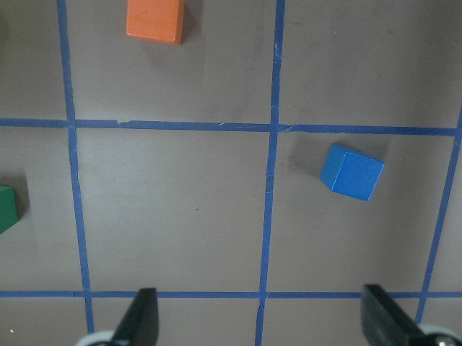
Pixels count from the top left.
Prompt: The blue block relative to the end effector axis, up/down, as seen from the wrist camera (cm)?
Response: 3.3 up

Prompt: Work out how far left or right the blue block is from the claw. I need it in cm.
Response: 12.0 right

Prompt: How far is the blue block in front of your fingers, counting only the direction they point (cm)?
Response: 22.4

